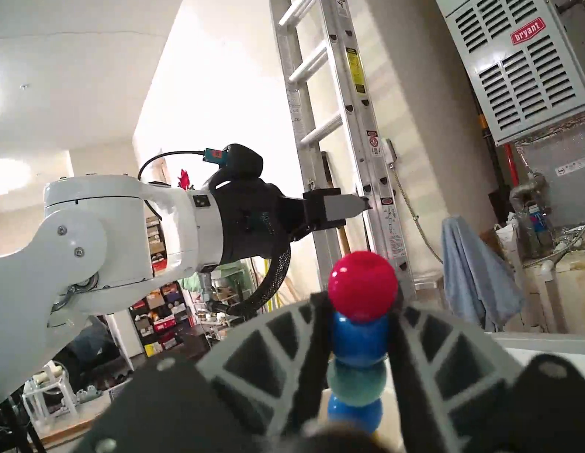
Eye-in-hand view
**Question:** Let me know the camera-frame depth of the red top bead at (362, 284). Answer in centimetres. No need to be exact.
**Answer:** The red top bead at (362, 284) sits about 10 centimetres away.

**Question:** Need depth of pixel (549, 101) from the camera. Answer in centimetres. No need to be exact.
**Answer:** It's roughly 95 centimetres from the lens.

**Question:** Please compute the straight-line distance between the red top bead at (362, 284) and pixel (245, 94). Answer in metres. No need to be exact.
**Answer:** Looks like 2.50 metres.

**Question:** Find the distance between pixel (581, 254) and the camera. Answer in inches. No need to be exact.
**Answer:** It's about 41 inches away.

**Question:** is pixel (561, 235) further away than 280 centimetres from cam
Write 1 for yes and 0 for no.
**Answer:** 0

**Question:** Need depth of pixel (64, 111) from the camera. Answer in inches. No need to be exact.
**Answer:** About 162 inches from the camera.

